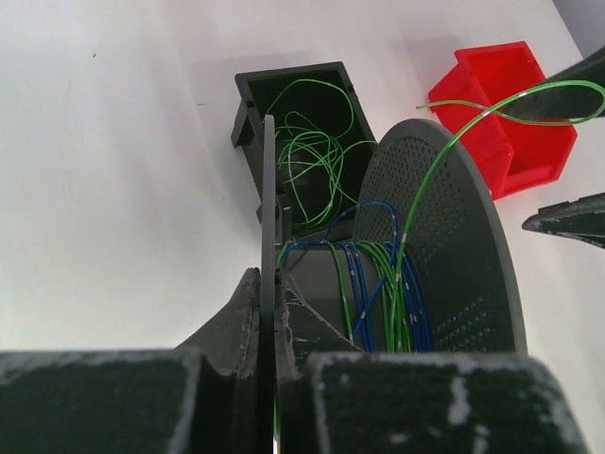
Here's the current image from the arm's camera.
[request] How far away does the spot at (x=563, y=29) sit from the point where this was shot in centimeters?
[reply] about 72.4 cm
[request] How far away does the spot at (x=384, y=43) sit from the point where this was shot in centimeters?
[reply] about 57.4 cm
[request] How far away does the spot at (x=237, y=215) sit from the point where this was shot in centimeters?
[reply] about 42.7 cm
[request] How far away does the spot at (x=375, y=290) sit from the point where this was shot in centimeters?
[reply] about 17.8 cm
